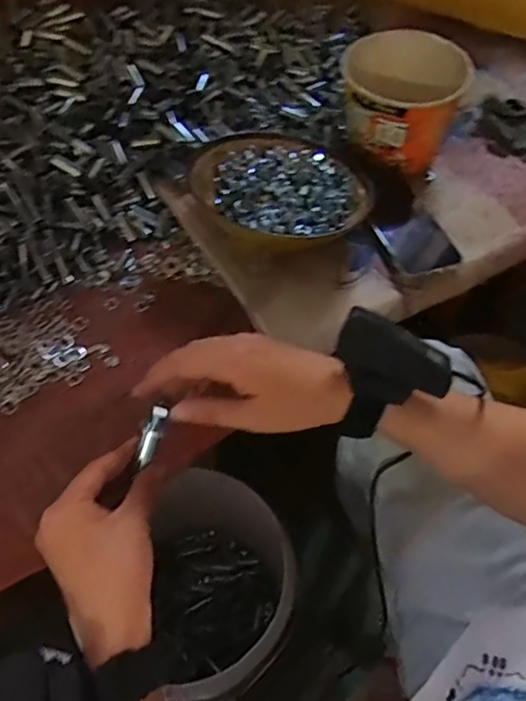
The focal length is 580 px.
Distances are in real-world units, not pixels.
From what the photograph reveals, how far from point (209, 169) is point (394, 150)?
8.41 inches

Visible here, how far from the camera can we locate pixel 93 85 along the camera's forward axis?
2.214ft

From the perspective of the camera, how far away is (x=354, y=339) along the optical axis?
349 millimetres

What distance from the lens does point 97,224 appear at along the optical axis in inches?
25.47

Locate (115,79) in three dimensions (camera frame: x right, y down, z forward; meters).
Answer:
(-0.174, -0.319, 0.685)

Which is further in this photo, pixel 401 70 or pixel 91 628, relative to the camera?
pixel 401 70

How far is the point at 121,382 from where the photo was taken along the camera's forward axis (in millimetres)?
540

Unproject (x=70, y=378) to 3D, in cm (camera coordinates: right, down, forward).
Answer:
(-17.9, 2.6, 53.9)

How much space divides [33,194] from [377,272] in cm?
37.1

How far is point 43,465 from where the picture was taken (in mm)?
508

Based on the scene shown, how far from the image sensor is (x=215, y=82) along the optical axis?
0.732m

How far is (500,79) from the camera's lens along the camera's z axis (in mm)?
820

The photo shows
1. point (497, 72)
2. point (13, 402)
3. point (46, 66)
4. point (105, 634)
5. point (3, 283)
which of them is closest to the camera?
point (105, 634)

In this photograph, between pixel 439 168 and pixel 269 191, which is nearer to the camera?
pixel 269 191

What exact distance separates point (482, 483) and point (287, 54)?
66.9 centimetres

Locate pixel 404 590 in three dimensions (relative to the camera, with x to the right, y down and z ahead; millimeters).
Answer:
(120, 204, 493)

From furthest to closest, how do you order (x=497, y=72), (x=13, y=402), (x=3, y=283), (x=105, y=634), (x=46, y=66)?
1. (x=497, y=72)
2. (x=46, y=66)
3. (x=3, y=283)
4. (x=13, y=402)
5. (x=105, y=634)

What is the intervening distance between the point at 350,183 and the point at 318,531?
0.528 metres

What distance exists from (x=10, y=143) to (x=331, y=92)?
1.346ft

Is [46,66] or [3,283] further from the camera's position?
[46,66]

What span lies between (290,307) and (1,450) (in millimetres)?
301

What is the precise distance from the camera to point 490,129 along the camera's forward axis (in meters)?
0.760

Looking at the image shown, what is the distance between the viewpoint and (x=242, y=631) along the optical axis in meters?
0.765
